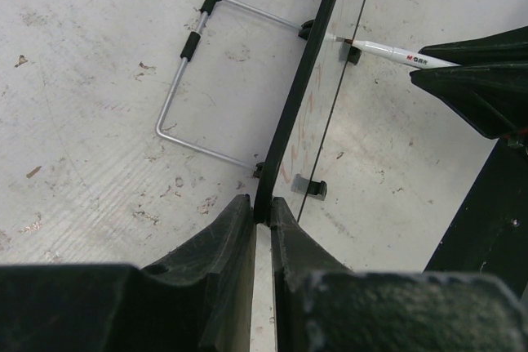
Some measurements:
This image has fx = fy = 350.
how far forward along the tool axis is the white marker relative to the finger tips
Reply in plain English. Measured along the approach axis, the fingertips are short of the white marker by 5.6 inches.
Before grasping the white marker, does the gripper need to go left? No.
